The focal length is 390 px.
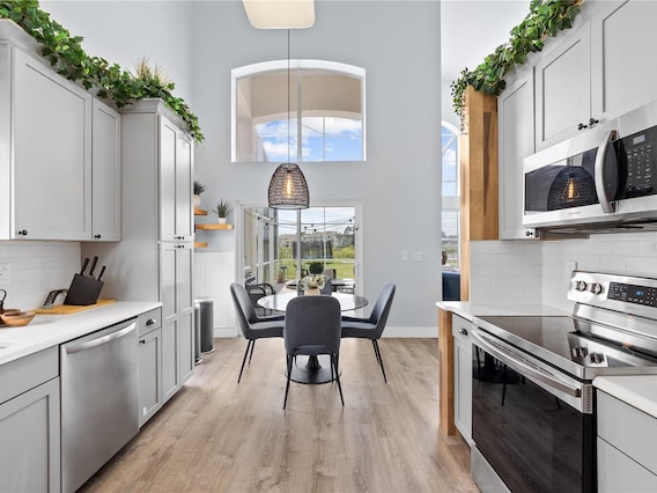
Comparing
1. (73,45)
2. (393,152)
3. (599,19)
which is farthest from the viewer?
(393,152)

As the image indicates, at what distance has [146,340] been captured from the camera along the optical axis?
262 centimetres

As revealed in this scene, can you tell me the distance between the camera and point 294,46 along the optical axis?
5.38 metres

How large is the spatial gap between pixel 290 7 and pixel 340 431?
338cm

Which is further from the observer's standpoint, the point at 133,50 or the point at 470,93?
the point at 133,50

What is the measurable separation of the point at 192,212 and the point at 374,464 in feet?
8.38

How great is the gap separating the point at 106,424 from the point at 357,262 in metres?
3.70

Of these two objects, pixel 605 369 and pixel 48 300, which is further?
pixel 48 300

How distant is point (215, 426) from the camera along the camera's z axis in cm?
272

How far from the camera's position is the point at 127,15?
3.61m

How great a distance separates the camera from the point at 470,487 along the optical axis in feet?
6.69

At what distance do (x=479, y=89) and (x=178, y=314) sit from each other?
9.12 feet

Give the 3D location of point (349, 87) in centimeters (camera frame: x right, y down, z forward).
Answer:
(30, -225, 555)

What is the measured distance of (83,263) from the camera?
2789 millimetres

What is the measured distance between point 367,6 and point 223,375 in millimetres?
5015

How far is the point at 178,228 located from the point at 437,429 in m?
2.48

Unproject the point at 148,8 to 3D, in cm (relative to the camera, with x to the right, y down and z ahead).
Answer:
(-186, -246, 403)

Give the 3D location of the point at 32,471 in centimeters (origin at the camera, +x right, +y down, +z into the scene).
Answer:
(-122, 93, 161)

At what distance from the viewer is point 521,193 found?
2.23 metres

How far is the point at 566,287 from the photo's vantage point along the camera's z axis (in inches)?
91.6

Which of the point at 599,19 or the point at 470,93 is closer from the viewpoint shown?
the point at 599,19

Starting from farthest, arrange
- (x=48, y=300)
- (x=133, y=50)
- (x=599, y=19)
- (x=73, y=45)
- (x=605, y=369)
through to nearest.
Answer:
(x=133, y=50) > (x=48, y=300) > (x=73, y=45) > (x=599, y=19) > (x=605, y=369)

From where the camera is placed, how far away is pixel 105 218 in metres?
2.64
